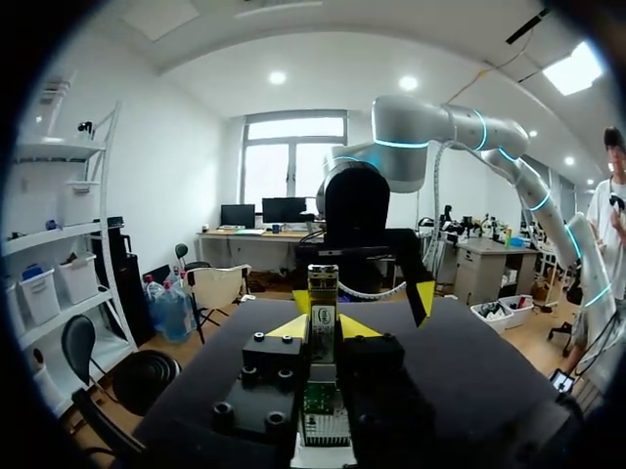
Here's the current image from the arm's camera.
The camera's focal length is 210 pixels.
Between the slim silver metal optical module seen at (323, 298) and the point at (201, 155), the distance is 312.0 cm.
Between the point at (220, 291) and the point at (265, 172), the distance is 236.5 cm.
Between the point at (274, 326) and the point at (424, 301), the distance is 39.6 cm.
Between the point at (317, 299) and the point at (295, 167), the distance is 318.0 cm.
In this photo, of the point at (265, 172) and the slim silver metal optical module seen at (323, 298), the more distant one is the point at (265, 172).
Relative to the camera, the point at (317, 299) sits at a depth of 9.9 cm.
